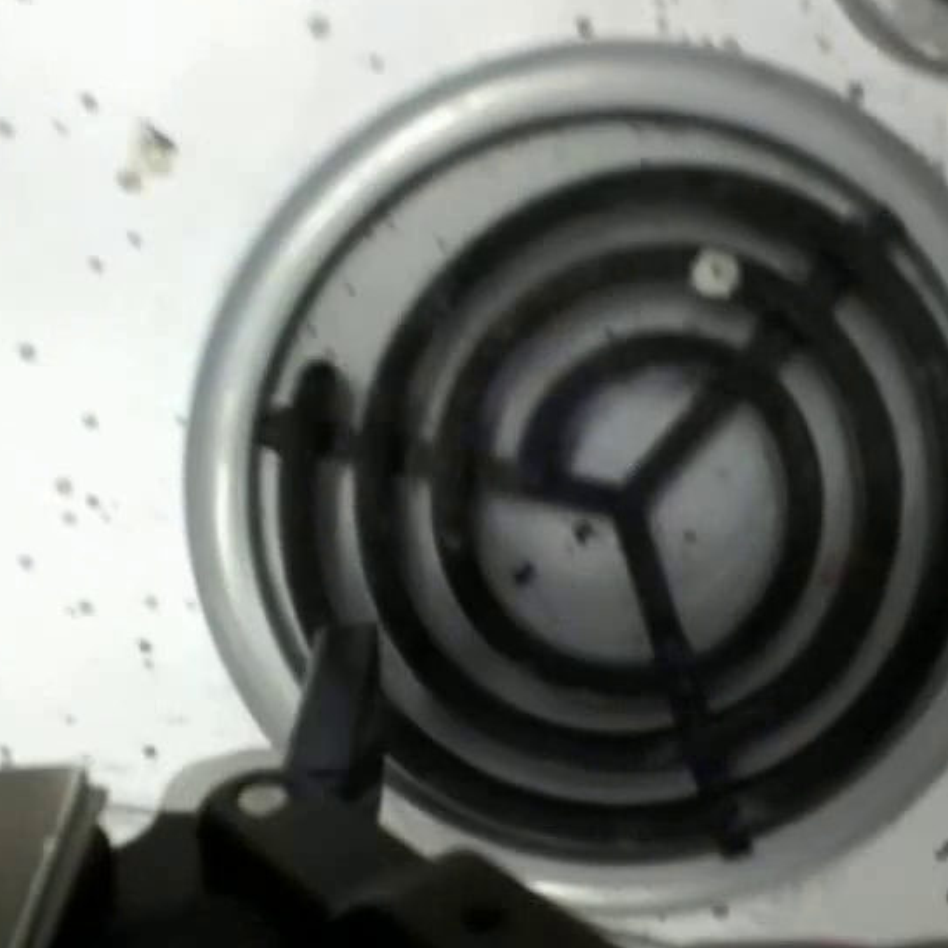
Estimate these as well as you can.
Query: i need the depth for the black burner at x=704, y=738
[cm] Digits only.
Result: 20.3
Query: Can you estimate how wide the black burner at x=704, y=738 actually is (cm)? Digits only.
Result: 9.8
